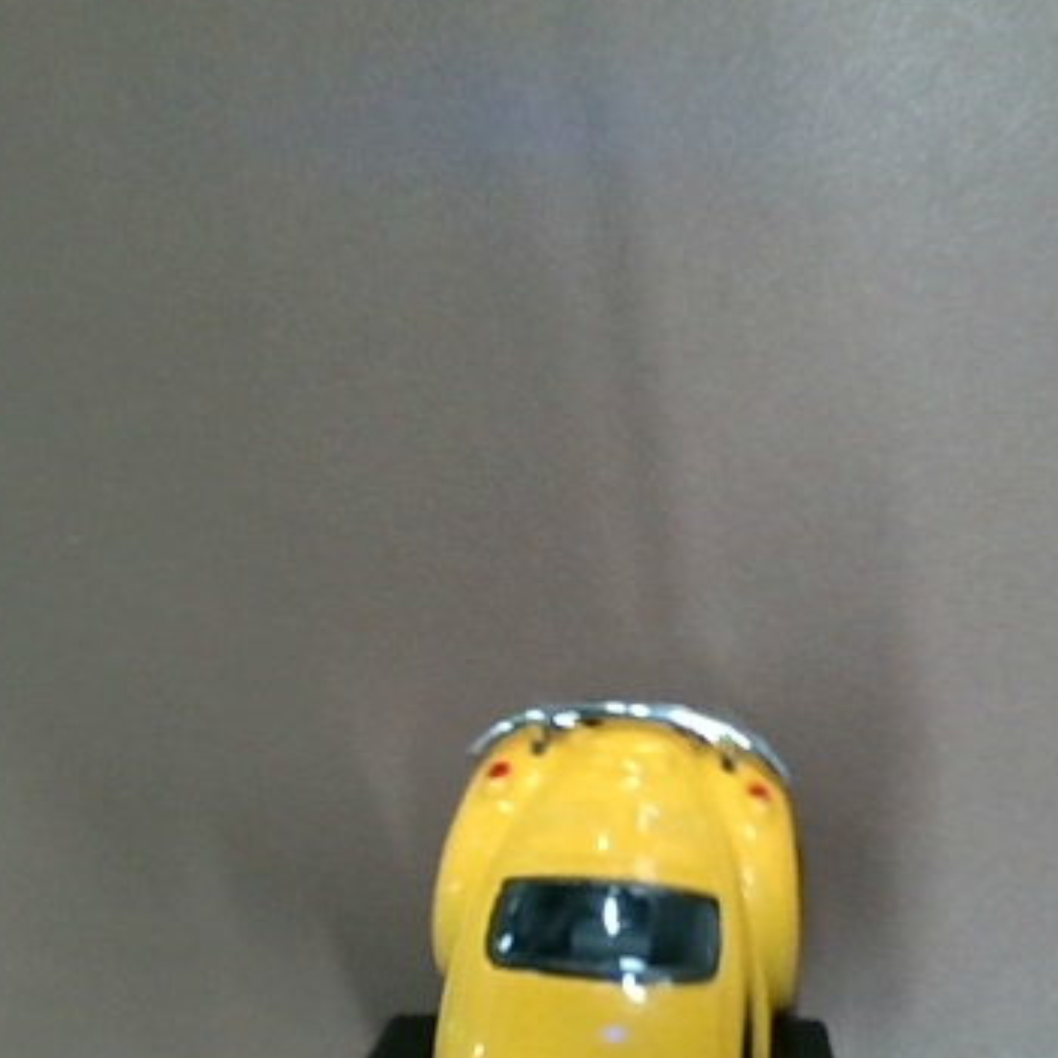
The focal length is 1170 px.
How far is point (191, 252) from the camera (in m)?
0.15
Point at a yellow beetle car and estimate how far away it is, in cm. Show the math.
Position in the image: (618, 860)
Edges: (440, 1035), (769, 1057)
Size in pixels = √((769 − 440)² + (1057 − 1035)²) = 330 px
Physical size ≈ 3.7 cm
Distance = focal length × physical size ÷ size in pixels = 1170 × 3.7 ÷ 330 = 13.1 cm
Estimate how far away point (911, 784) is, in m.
0.15
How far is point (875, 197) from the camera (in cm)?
14.4
